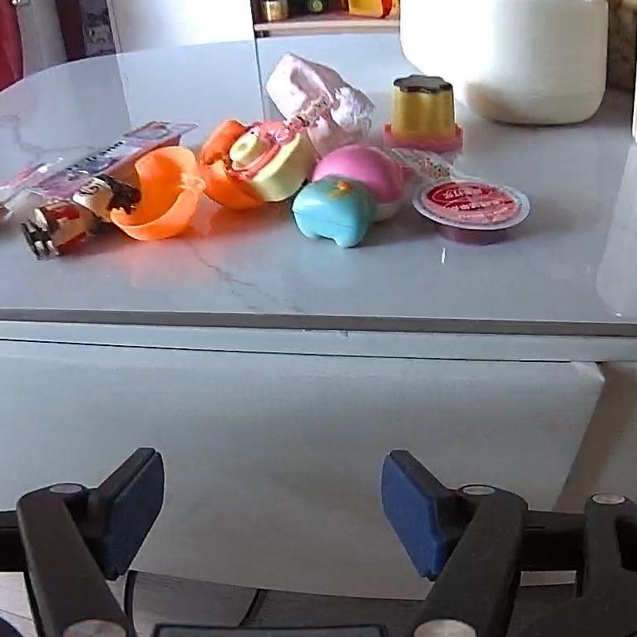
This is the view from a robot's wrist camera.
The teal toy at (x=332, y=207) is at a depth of 273 mm.
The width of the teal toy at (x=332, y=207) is 39 mm.
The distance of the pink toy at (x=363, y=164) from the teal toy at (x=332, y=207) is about 32 mm.
